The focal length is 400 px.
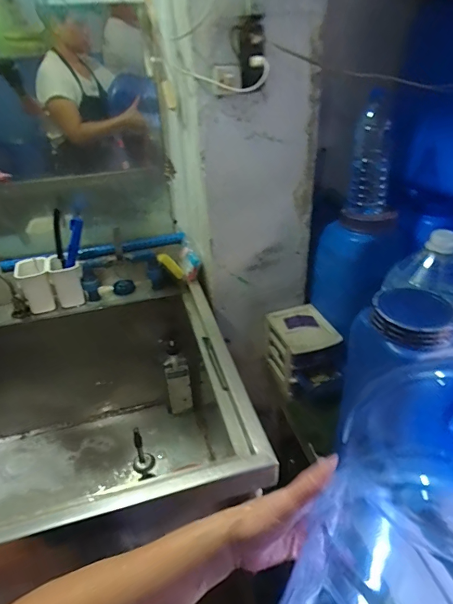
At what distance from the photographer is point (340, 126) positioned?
40.31 inches

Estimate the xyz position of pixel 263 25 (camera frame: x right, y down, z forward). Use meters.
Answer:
(0.063, -0.471, 0.682)

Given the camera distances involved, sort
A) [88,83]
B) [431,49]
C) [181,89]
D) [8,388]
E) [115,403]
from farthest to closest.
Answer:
[88,83] → [115,403] → [8,388] → [431,49] → [181,89]

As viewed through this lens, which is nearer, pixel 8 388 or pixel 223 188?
pixel 223 188

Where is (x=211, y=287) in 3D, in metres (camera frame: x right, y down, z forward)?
(-0.038, -0.035, 1.006)

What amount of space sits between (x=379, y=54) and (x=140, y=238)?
28.91 inches

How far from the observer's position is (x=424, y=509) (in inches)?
19.78

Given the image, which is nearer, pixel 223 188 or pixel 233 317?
pixel 223 188

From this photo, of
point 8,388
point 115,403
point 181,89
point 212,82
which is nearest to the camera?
point 212,82

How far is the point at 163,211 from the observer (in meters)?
1.076

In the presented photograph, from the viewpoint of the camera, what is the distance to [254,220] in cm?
90.9

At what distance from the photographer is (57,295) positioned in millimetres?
1024

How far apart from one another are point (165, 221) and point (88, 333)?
36.3 centimetres

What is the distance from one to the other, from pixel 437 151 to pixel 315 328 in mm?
478

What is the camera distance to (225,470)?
0.593m

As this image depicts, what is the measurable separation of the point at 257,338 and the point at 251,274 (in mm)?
207

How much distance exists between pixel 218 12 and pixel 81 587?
30.87 inches

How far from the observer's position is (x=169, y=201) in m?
1.093

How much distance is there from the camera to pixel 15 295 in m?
0.969

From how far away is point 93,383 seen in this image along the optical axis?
1167 millimetres

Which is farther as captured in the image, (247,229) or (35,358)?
(35,358)

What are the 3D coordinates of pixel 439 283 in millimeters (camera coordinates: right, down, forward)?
(434, -37, 817)

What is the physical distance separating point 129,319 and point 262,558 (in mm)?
793
